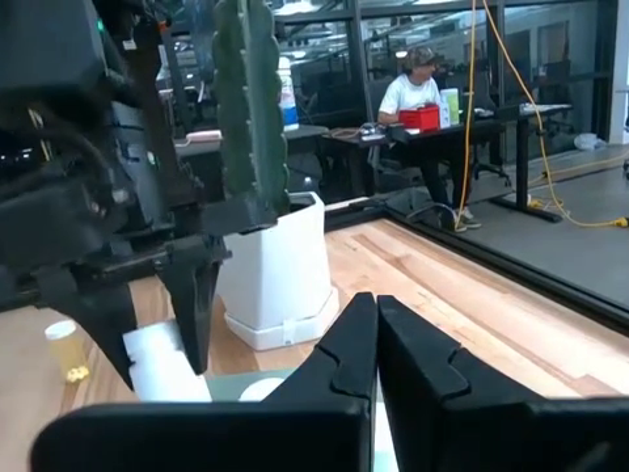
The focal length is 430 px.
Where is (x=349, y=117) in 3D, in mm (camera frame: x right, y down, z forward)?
(296, -986, 3517)

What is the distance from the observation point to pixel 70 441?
3.6cm

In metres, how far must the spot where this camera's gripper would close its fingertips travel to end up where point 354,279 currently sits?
0.47

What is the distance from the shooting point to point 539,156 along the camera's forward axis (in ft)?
12.97

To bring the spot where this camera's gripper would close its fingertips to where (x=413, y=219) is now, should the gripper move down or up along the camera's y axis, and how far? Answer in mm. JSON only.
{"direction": "up", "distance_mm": 47}

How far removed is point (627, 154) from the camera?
406.9cm

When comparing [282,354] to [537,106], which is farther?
[537,106]

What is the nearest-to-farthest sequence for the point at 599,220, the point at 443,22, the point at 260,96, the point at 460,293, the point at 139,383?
1. the point at 139,383
2. the point at 260,96
3. the point at 460,293
4. the point at 599,220
5. the point at 443,22

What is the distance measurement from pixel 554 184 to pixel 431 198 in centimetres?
154.5

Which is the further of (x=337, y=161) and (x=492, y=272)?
(x=337, y=161)

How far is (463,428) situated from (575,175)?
4518mm

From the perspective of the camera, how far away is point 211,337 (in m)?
0.49

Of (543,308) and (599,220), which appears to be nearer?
(543,308)

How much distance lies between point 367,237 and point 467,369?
0.67m

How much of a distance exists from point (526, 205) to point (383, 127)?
1.38 meters

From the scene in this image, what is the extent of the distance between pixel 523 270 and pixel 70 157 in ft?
1.56

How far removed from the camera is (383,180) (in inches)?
118.63

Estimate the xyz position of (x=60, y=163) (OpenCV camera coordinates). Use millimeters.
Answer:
(-111, -32, 193)

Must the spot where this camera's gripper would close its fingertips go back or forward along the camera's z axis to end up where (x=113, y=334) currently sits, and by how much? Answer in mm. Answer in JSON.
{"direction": "forward", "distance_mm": 147}

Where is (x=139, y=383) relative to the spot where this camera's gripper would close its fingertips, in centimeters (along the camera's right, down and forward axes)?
(-11.7, 6.6, 14.0)

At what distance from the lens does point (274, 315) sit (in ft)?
1.44

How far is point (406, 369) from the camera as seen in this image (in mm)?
73

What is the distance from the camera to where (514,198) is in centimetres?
338.1

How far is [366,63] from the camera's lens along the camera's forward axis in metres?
3.51

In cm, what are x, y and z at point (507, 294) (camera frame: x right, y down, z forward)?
(22.3, 6.7, 47.3)

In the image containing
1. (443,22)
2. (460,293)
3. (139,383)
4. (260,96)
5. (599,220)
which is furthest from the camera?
(443,22)

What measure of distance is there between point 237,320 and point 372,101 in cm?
334.1
